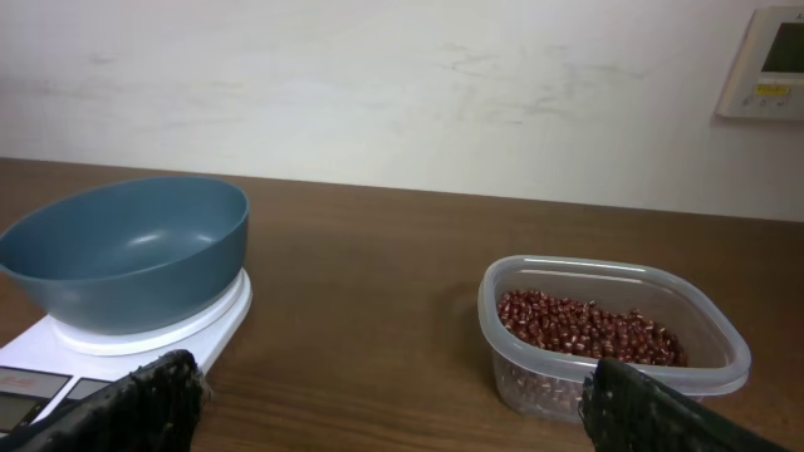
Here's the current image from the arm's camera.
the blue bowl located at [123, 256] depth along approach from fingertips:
9.9in
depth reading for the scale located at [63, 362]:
11.4in
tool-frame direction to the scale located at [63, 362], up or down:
Down
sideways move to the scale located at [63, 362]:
9.5in left
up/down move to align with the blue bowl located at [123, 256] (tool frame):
4.3in down
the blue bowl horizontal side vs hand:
Left
